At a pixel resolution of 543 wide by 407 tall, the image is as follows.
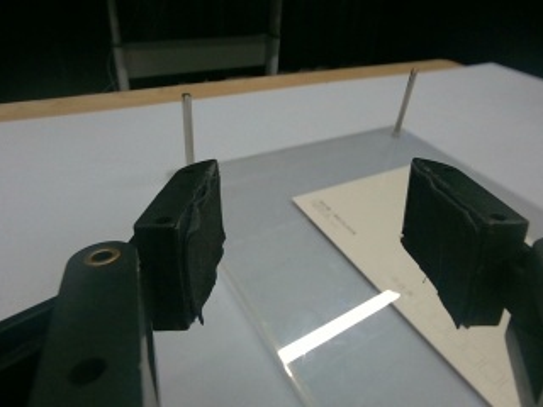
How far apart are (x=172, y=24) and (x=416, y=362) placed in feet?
6.259

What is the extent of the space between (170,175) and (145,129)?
0.084 metres

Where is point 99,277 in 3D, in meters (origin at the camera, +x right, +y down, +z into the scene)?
(-0.031, 0.013, 0.068)

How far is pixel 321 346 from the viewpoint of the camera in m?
0.172

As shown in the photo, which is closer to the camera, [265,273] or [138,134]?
[265,273]

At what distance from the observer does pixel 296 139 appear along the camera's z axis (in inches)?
13.68

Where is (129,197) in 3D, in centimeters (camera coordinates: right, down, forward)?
(-9.6, -0.4, 25.6)

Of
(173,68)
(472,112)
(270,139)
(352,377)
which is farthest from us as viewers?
(173,68)

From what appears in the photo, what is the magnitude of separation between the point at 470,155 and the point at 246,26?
1749mm

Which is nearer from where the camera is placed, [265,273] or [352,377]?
[352,377]

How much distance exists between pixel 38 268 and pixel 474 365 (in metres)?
0.225

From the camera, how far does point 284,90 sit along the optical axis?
45.8 centimetres

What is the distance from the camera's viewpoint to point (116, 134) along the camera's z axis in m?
0.327

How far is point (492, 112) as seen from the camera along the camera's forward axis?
18.16 inches

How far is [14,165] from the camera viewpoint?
278 mm

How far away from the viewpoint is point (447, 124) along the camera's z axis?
413 mm

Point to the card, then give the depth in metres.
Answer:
[374, 229], 0.245 metres

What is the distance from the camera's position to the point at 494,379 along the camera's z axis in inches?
6.38
